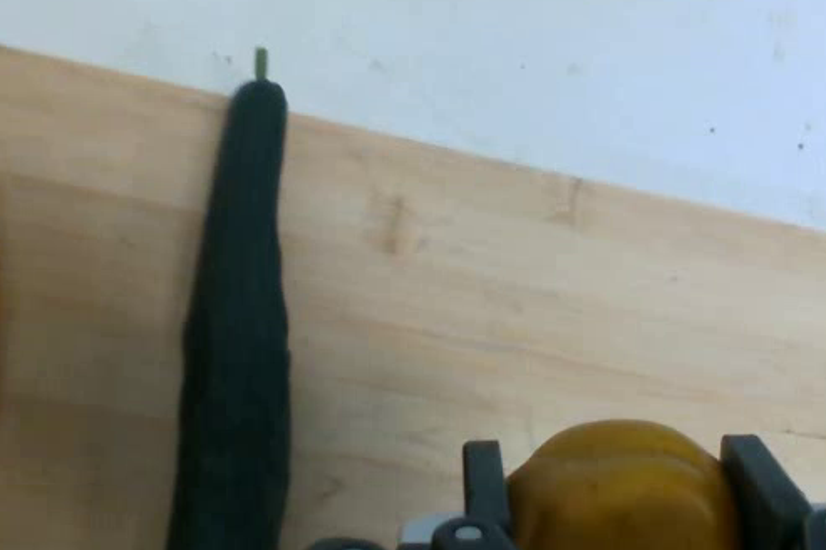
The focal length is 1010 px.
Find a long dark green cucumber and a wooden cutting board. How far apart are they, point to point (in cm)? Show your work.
Long dark green cucumber: pixel (232, 482), depth ≈ 31.8 cm
Wooden cutting board: pixel (476, 297), depth ≈ 36.0 cm
Offset across the image ≈ 9.9 cm
Depth offset = 36.0 - 31.8 = 4.2 cm
Total distance = sqrt(offset across the image^2 + depth offset^2) = sqrt(9.9^2 + 4.2^2) = 10.8 cm
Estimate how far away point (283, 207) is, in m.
0.355
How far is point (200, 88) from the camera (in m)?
0.369
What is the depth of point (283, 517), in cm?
33.4
